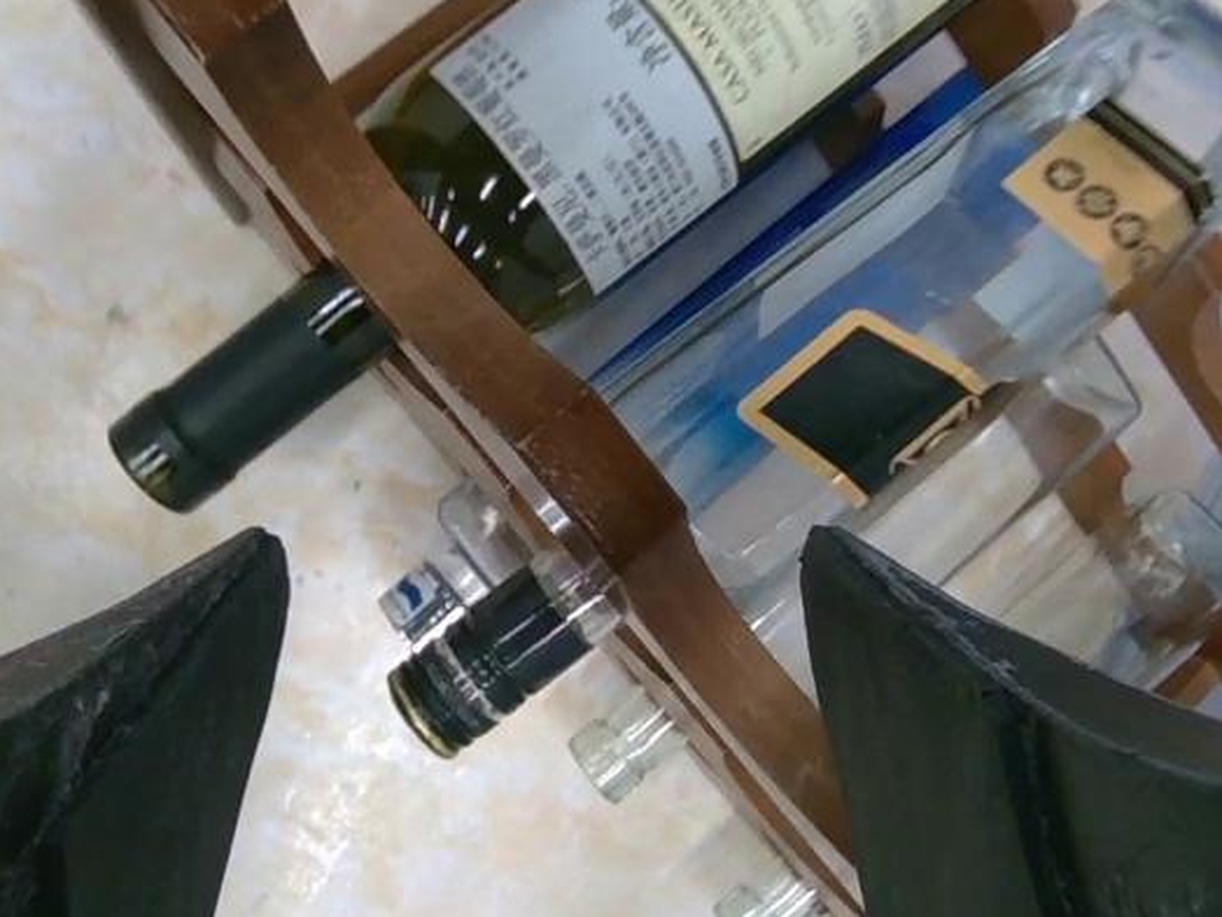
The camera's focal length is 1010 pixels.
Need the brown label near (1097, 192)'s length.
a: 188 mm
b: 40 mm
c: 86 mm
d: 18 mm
b
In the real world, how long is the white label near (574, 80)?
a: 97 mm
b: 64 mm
b
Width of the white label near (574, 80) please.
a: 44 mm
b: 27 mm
a
